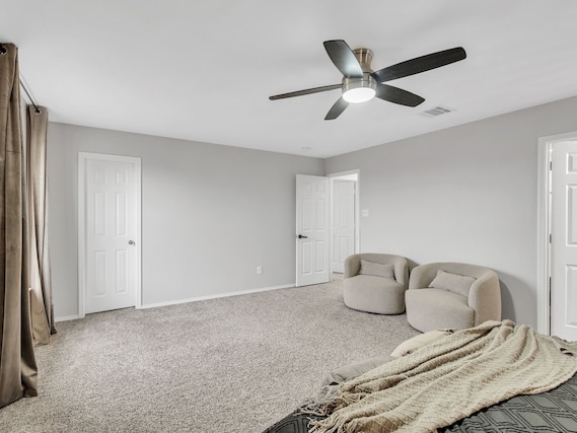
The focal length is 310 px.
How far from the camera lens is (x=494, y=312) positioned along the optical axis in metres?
3.35

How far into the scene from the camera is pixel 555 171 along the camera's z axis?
338cm

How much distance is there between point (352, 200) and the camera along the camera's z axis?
7.39 m

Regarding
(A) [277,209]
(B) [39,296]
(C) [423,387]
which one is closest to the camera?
(C) [423,387]

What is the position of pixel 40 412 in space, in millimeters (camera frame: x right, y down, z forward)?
(-1660, 1305, 2006)

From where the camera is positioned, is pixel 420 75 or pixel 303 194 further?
pixel 303 194

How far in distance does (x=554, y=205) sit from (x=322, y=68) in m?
2.86

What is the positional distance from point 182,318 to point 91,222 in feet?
5.72

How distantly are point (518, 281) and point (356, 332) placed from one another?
6.09ft

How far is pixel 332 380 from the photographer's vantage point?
1.44 meters

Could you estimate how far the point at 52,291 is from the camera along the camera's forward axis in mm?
3659

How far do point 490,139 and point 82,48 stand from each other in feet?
13.7

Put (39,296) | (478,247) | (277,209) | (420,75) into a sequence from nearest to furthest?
(420,75), (39,296), (478,247), (277,209)

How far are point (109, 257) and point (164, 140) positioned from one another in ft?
5.95

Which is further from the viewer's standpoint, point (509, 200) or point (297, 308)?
point (297, 308)

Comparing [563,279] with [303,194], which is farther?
[303,194]

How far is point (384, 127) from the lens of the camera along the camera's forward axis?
4124 millimetres

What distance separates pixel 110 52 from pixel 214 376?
259cm

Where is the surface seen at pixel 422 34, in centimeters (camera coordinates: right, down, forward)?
(86, -117, 205)

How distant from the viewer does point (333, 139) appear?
15.5ft

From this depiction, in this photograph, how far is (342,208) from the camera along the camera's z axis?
719 centimetres

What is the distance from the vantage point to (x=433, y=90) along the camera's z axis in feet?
9.69

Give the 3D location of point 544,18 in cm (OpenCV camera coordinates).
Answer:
(151, -117, 191)
